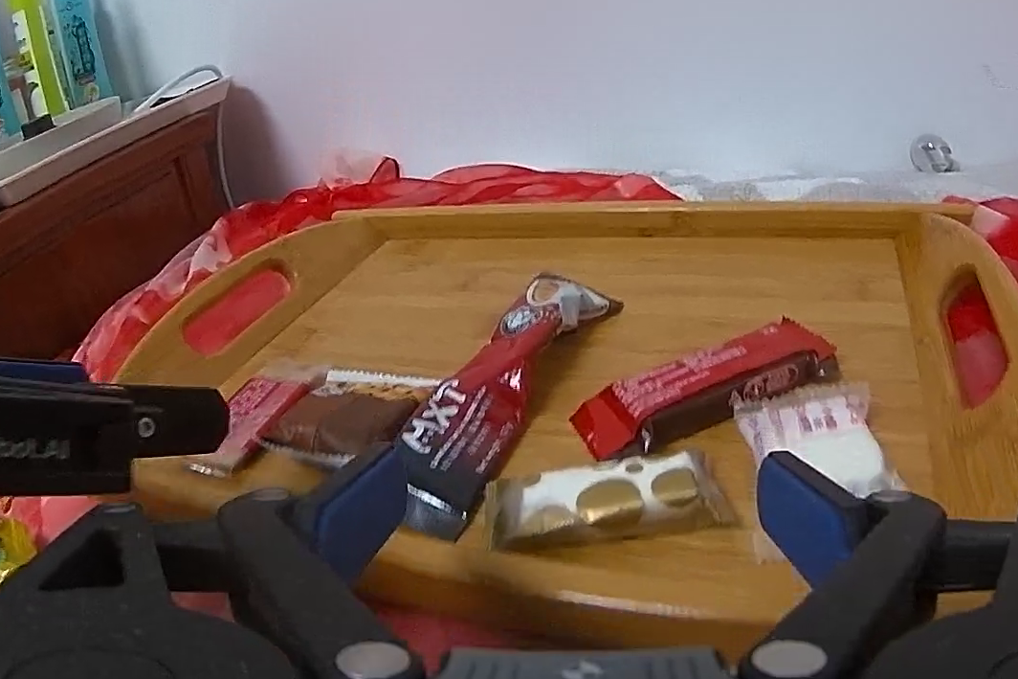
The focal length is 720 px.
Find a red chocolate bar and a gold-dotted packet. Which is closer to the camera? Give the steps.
Red chocolate bar: pixel (708, 388), depth: about 22.3 cm
Gold-dotted packet: pixel (612, 500), depth: about 18.5 cm
Depths: 18.5 < 22.3
Closer to the camera: gold-dotted packet
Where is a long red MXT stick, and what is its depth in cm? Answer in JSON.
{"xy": [497, 402], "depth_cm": 23.8}
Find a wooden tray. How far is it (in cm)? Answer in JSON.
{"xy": [928, 249], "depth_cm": 29.2}
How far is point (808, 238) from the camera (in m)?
0.344
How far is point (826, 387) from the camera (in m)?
0.216
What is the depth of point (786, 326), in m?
0.254
